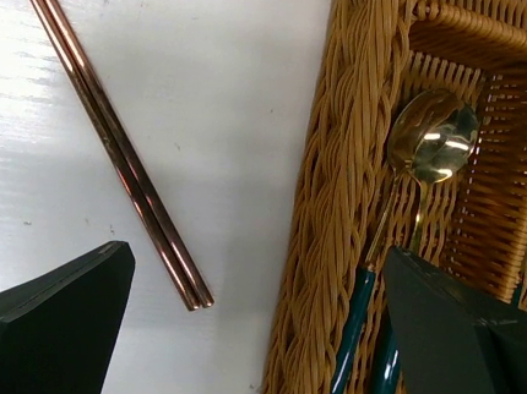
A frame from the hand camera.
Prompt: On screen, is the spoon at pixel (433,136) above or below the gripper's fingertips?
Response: above

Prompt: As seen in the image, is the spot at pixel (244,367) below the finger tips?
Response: yes

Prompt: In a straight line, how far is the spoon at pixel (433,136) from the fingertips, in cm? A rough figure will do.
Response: ~13 cm

